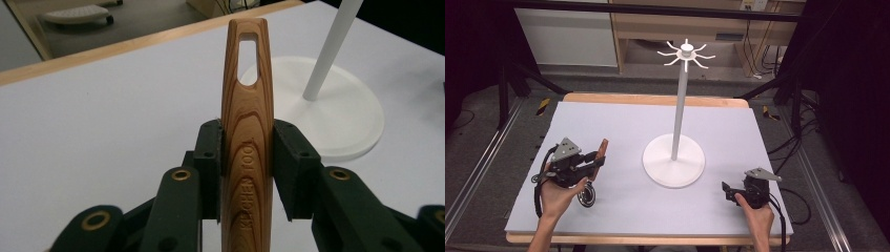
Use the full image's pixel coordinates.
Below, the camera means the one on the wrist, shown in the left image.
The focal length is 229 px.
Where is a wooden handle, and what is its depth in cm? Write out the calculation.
Pixel: (247, 130)
Opposite edges: (223, 134), (272, 134)
Size in the image = 272 - 223 = 49 px
Actual size ≈ 2.0 cm
Depth = focal length · actual size / size in the image = 229 · 2.0 / 49 = 9.3 cm
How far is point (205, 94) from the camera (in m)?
0.34
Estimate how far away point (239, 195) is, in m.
0.09
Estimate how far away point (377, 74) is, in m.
0.39
